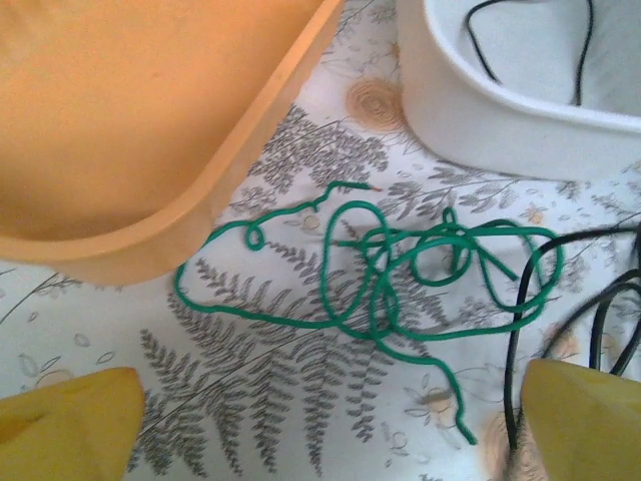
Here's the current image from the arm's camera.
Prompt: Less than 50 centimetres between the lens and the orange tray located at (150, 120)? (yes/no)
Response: Yes

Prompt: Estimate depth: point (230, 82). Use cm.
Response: 21.7 centimetres, roughly.

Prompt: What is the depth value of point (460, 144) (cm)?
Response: Depth: 20.1 centimetres.

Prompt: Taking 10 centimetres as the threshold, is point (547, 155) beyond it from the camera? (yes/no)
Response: Yes

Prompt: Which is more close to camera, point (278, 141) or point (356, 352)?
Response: Point (356, 352) is closer.

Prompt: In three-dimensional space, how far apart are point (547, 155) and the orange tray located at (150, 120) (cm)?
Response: Straight line: 20.4 centimetres.

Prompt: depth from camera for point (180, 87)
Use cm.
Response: Depth: 21.0 centimetres.

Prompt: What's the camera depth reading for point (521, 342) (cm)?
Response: Approximately 18.7 centimetres.

